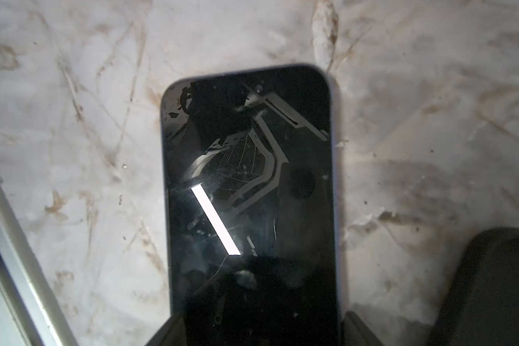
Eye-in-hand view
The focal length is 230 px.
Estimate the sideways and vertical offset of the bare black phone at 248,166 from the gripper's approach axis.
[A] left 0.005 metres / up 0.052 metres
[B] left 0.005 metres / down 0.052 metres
[A]
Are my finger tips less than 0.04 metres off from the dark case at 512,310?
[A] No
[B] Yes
[A]
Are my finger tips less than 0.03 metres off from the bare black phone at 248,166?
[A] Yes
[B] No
[B]
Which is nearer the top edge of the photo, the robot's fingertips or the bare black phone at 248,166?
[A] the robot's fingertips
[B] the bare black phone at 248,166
[B]
